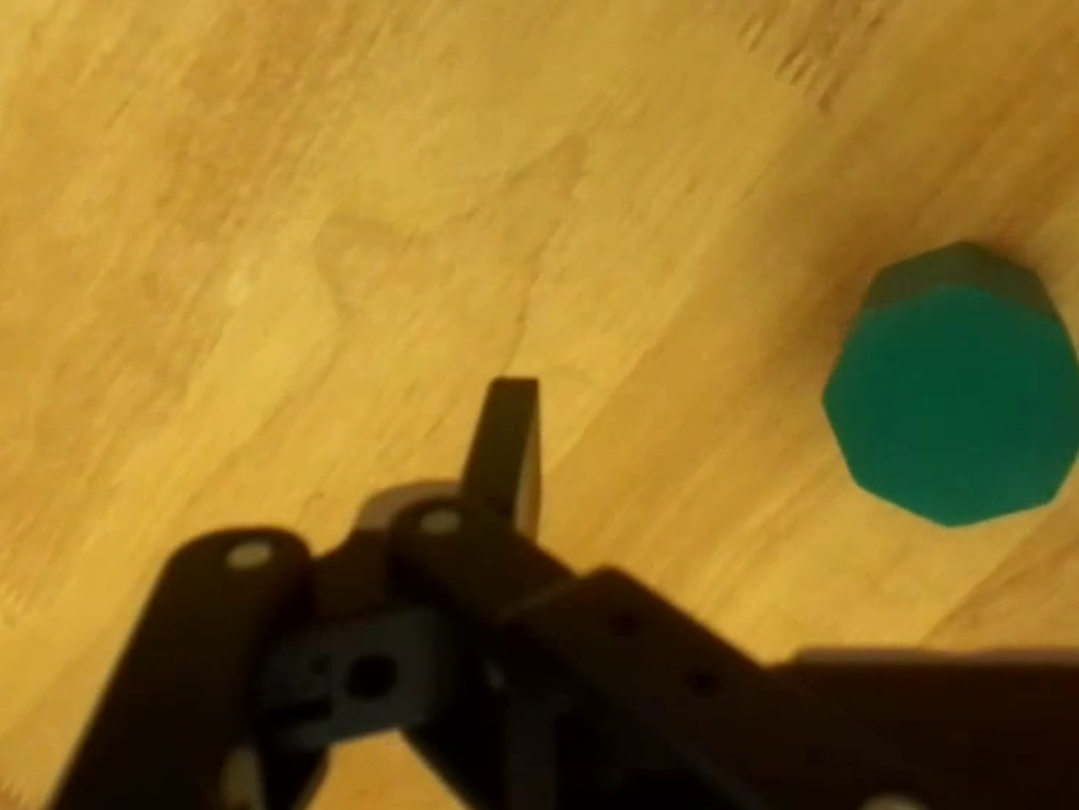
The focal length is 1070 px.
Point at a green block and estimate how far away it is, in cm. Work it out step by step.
Pixel: (957, 405)
Endpoints: (834, 432), (1073, 346)
Span in the image = √((1073 − 834)² + (432 − 346)²) = 254 px
True span ≈ 3.7 cm
Depth = focal length × true span / span in the image = 1070 × 3.7 / 254 = 15.6 cm
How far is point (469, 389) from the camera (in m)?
0.226
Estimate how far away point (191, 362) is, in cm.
24.5
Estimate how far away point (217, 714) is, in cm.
8.6
